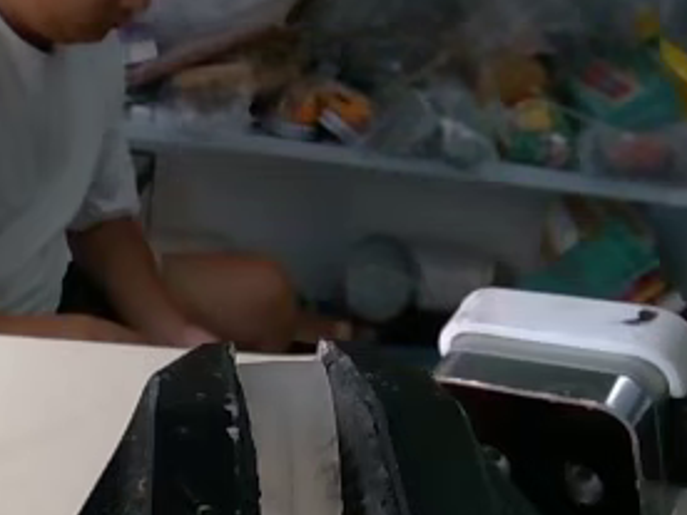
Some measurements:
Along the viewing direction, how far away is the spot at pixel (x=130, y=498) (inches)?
3

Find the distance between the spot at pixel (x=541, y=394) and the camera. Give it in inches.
7

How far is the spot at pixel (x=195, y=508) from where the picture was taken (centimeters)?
7

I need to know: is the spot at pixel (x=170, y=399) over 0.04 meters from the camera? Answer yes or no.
Yes

